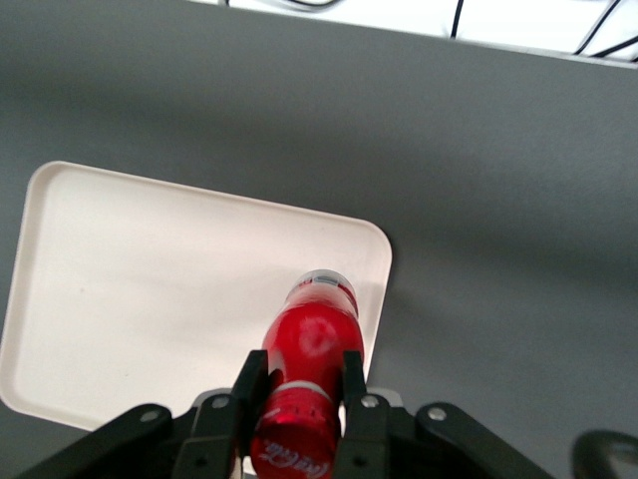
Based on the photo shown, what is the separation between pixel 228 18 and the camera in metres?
0.384

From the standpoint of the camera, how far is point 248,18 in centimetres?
38.3

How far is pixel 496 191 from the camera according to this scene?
14.28 inches

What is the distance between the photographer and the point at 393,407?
10.7 centimetres

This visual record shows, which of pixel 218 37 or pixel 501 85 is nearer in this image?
pixel 501 85

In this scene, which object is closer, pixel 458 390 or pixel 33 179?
pixel 458 390

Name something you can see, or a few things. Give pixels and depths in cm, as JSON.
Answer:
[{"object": "tray", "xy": [150, 289], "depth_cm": 39.5}, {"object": "bottle", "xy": [311, 348], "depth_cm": 15.2}]

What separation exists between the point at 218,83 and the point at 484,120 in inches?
10.39

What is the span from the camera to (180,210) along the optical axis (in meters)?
0.391

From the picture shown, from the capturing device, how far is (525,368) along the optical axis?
1.189ft

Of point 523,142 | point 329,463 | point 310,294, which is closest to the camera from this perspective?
point 329,463

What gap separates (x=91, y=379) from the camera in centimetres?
40.3

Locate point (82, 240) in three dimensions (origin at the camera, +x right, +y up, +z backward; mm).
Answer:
(-254, -1, -402)

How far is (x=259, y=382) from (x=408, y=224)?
0.267m

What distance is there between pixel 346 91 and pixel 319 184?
0.094 m

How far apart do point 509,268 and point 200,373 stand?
1.059 feet

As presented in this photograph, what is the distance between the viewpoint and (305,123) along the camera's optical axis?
379mm

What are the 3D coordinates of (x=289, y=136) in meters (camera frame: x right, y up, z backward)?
(-0.034, 0.103, -0.380)
